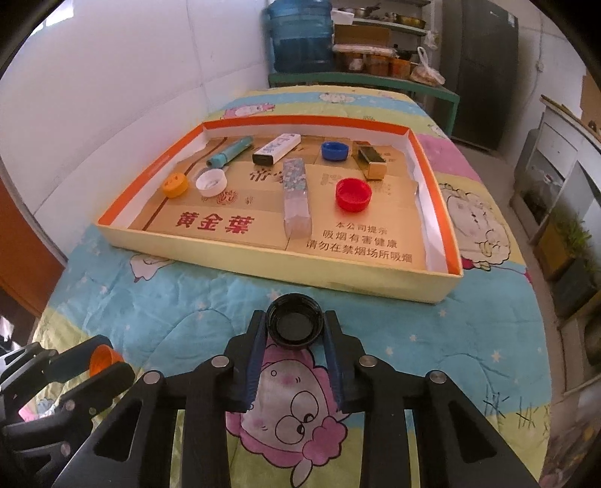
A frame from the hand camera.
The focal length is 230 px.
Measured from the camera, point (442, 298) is 12.3 cm away.
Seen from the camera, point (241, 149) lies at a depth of 25.5 cm.
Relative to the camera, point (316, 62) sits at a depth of 69.6 cm.
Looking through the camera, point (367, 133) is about 25.8 cm away.
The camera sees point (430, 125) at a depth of 33.8 cm.
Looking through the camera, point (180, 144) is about 26.1 cm away.
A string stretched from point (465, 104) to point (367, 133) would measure 187.1 cm.
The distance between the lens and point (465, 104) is 116.1 cm.
